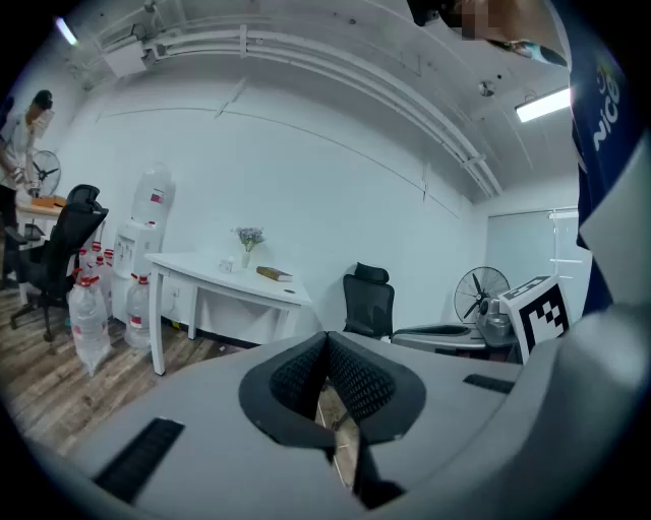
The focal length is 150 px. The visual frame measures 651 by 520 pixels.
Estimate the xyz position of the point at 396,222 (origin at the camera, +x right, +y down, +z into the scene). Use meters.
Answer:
(0.776, -0.414, 1.629)

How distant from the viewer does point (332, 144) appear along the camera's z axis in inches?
54.56

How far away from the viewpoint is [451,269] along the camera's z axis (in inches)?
77.51

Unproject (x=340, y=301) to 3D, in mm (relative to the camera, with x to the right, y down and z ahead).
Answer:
(125, 417, 1486)

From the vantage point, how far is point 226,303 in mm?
1207

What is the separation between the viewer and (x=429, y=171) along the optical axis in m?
1.791

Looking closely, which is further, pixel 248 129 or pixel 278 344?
pixel 248 129

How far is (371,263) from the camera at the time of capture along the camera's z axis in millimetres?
1561

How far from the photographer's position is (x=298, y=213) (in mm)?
1335

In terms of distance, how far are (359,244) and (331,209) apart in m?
0.442

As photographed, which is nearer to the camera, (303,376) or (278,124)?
(303,376)

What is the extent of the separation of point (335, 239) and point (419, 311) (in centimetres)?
149.9

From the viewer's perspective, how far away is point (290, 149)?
1277 millimetres

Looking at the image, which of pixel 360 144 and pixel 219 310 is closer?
pixel 219 310

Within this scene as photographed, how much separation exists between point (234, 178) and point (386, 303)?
180.9cm

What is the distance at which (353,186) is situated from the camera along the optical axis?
4.826ft

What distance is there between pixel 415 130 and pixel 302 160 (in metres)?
1.920

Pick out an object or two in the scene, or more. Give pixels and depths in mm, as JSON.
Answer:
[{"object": "white table", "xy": [202, 273], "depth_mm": 632}]
